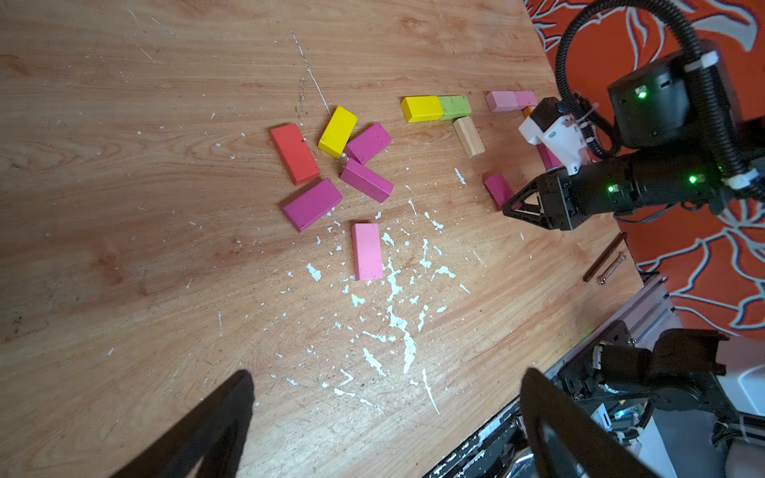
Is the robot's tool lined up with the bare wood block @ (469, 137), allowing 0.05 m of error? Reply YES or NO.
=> NO
